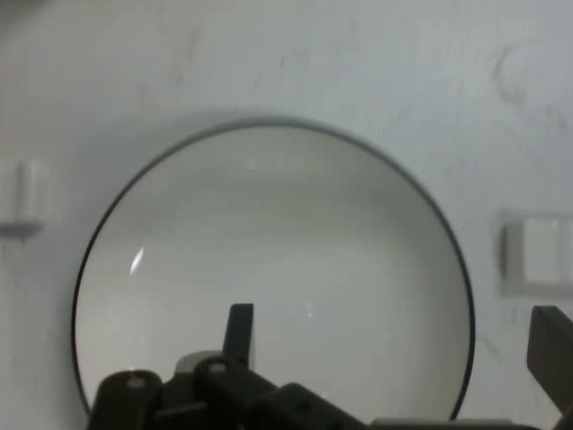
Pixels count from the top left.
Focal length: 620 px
Is the separation between the bowl at x=274, y=261 and the camera under 600 millimetres?
Yes.
Now find how far the surface at x=210, y=258 is from the bowl at x=274, y=261. Answer in mm. Digits only.
35
Is the separation between the surface at x=173, y=44 and the camera under 600 millimetres?
Yes.
Distance of the surface at x=91, y=326 from the lens? Answer in mm. Digits only.
322
Compute the depth of the surface at x=210, y=258 in camera coordinates. Answer in mm. Digits only.
335
